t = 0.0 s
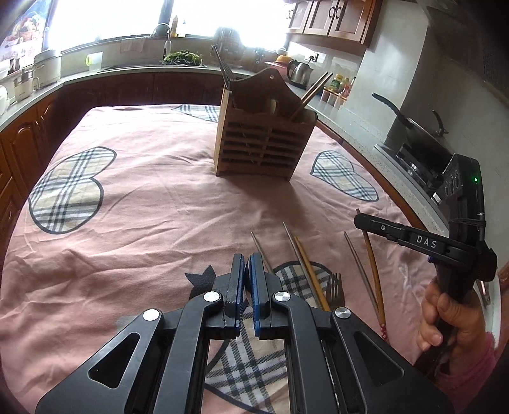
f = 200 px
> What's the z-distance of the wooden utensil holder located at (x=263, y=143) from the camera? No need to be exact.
About 30 cm.
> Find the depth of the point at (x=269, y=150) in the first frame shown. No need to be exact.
About 31 cm.
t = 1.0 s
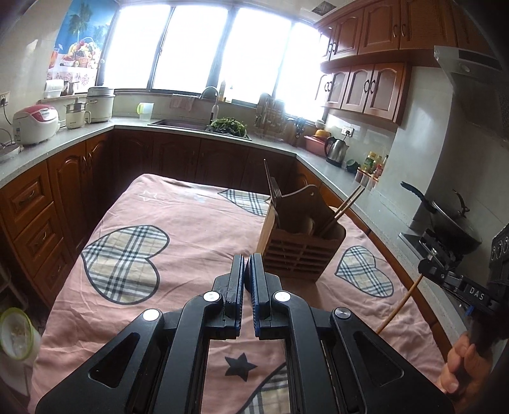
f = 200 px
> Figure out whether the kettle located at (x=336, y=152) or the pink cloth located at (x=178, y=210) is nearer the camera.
The pink cloth.
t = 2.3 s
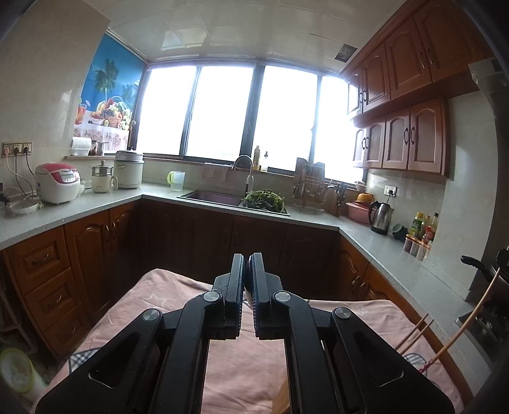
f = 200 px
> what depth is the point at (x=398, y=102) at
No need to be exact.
About 80 cm.
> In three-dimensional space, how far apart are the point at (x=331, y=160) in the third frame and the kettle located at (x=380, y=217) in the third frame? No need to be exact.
About 88 cm.
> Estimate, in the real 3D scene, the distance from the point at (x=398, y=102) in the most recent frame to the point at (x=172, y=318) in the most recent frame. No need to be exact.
About 142 cm.
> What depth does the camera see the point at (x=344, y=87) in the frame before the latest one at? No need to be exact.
About 123 cm.
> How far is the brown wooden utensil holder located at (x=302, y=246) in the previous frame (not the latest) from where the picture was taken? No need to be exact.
About 34 cm.
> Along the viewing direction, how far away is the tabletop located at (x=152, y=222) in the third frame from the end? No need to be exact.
About 22 cm.
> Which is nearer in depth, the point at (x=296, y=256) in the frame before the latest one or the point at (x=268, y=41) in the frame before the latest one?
The point at (x=296, y=256) in the frame before the latest one.
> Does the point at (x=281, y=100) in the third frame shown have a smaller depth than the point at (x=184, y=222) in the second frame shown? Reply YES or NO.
NO.
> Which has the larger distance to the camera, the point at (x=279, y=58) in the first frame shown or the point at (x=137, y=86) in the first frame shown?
The point at (x=279, y=58) in the first frame shown.
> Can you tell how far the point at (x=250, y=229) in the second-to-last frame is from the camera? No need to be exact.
About 51 cm.
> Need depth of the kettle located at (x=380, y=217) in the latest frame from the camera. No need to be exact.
About 121 cm.
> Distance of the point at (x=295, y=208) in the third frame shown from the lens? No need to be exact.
About 163 cm.
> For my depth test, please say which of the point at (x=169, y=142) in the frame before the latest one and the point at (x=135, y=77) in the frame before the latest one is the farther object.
The point at (x=135, y=77) in the frame before the latest one.
